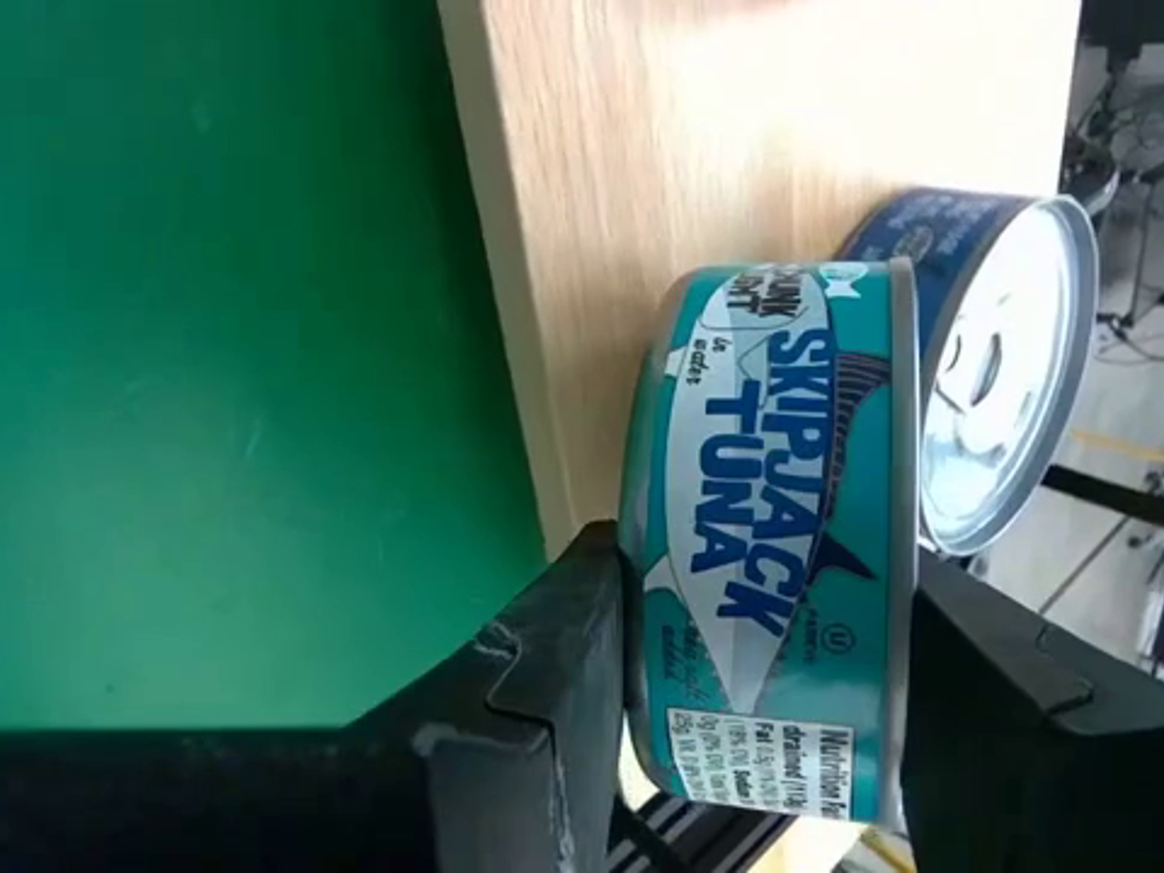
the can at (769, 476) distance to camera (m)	0.089
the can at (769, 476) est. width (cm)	3.3
